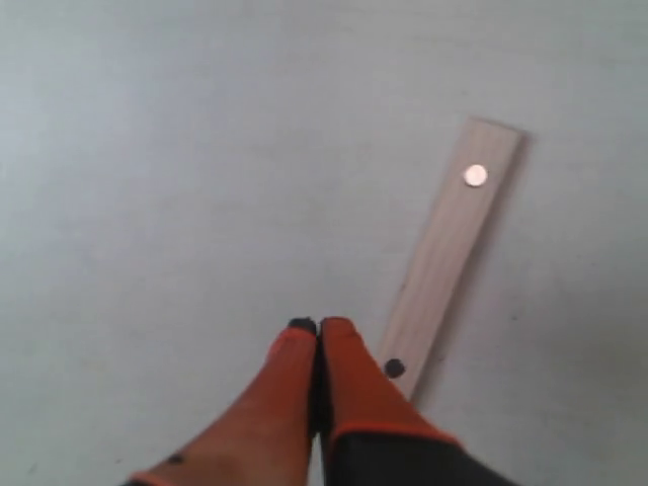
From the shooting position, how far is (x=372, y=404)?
80 mm

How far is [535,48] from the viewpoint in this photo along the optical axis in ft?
0.54

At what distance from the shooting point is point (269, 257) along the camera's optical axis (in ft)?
0.61

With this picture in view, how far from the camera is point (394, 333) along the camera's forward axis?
0.18 metres

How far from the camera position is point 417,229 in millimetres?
177

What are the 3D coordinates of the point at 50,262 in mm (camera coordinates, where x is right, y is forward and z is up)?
(-106, 197, -16)

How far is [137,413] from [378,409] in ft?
0.51

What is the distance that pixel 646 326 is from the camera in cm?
17.3

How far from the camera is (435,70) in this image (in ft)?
0.56

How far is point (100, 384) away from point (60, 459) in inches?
1.54

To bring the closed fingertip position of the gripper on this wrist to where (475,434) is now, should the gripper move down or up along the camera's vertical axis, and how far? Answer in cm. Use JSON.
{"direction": "down", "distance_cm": 4.7}

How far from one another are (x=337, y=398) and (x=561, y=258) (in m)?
0.12

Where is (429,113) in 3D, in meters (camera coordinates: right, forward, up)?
(0.037, 0.172, 0.037)

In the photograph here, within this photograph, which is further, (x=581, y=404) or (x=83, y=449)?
(x=83, y=449)

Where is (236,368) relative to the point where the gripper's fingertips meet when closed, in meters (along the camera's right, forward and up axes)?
(-0.033, 0.073, -0.025)

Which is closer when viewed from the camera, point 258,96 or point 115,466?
point 258,96

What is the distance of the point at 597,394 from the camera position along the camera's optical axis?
0.586ft

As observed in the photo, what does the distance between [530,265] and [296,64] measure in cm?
10.8

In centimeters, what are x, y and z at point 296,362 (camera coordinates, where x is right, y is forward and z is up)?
(-0.5, 9.3, -2.6)

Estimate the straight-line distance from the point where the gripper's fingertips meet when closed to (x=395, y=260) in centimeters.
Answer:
6.8

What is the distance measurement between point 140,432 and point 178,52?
0.15 m

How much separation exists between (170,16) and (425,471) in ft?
0.56

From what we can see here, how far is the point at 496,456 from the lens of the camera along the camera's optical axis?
186mm

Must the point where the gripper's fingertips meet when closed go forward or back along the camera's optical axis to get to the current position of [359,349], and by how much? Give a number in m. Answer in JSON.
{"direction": "back", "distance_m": 0.021}
